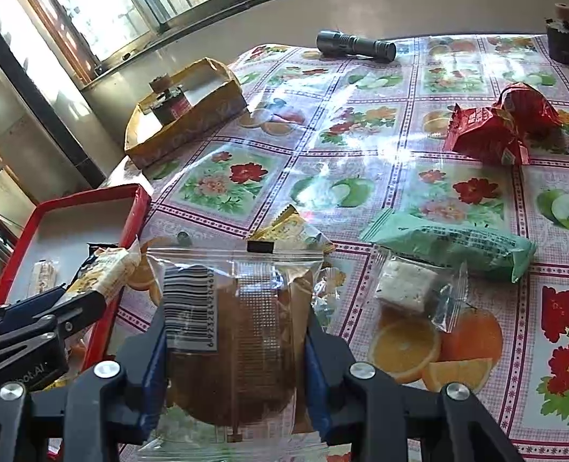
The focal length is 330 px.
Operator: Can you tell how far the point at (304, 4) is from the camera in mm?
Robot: 1057
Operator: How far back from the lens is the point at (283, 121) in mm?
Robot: 419
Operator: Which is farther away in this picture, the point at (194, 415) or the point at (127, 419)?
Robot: point at (194, 415)
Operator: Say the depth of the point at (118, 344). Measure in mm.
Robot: 259
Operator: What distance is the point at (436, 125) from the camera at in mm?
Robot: 332
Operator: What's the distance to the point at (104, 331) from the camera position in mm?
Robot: 250
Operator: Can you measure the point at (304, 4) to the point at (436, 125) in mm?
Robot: 1046
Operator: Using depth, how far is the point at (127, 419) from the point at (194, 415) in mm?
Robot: 33
